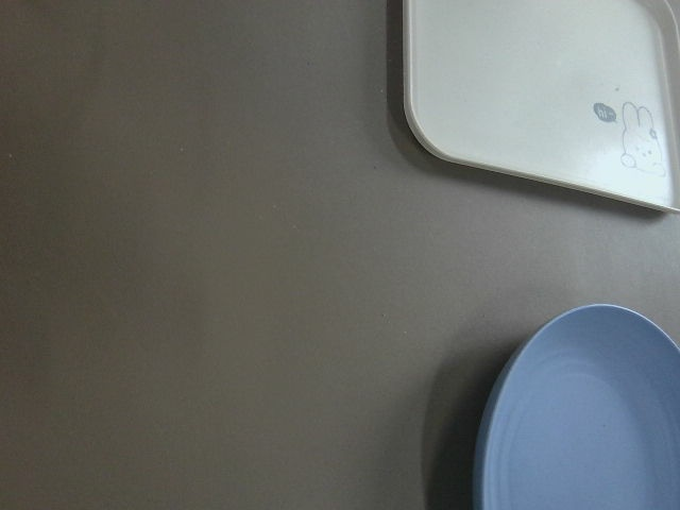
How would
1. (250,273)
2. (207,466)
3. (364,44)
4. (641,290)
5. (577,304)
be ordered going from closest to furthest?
(207,466) → (250,273) → (364,44) → (577,304) → (641,290)

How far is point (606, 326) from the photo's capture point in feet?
1.11

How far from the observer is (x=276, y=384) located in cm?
25.1

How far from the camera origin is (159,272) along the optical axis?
23.6cm

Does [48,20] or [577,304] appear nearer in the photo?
[48,20]

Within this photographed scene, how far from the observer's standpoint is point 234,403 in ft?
0.79

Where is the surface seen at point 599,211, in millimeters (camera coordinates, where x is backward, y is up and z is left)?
(-387, 36, -203)

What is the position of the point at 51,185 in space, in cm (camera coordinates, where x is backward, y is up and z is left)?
(-22.2, 3.3, 13.0)

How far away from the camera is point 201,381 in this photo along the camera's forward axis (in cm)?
23.5

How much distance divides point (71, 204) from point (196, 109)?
78 millimetres

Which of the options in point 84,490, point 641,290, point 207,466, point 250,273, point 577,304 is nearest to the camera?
point 84,490

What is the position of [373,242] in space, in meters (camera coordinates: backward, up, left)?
(-0.291, 0.009, -0.019)

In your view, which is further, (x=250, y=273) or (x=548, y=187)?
(x=548, y=187)

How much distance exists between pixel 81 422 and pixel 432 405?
18.3 centimetres

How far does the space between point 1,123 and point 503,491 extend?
325 millimetres

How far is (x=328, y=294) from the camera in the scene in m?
0.27

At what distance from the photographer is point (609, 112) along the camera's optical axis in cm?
41.4

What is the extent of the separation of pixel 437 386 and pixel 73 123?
0.24 metres

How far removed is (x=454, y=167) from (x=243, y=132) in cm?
14.2

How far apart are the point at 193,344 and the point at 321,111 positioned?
0.15 meters

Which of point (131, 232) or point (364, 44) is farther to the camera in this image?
point (364, 44)

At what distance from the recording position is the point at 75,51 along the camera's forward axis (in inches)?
9.32

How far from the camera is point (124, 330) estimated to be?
0.738 ft
